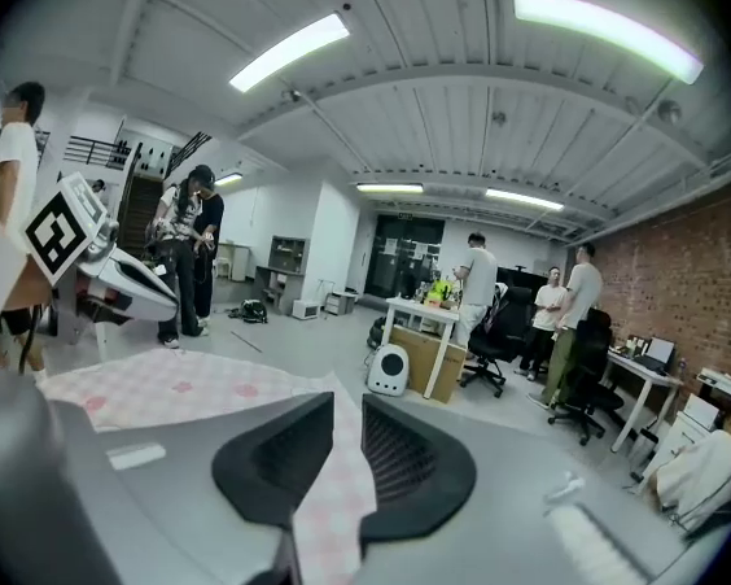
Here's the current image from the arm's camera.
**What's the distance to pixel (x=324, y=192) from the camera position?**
10.0 feet

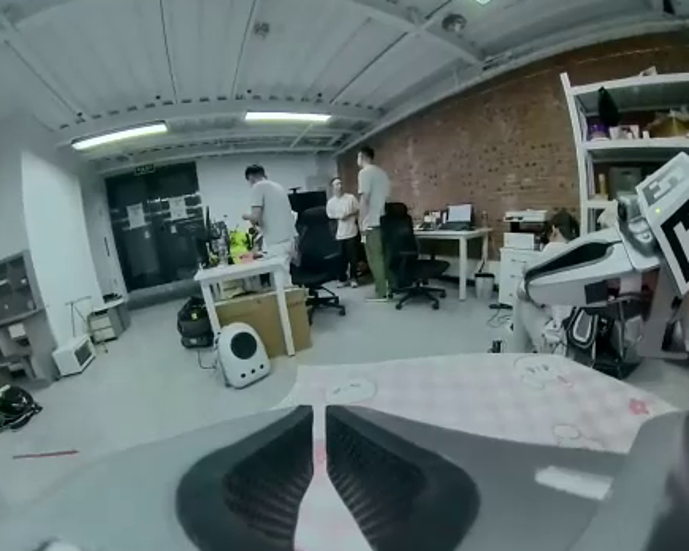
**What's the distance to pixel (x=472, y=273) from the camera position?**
9.8 feet

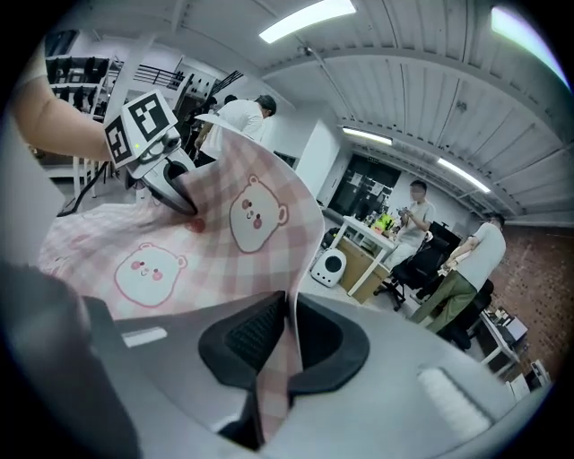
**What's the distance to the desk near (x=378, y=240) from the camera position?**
3.9 feet

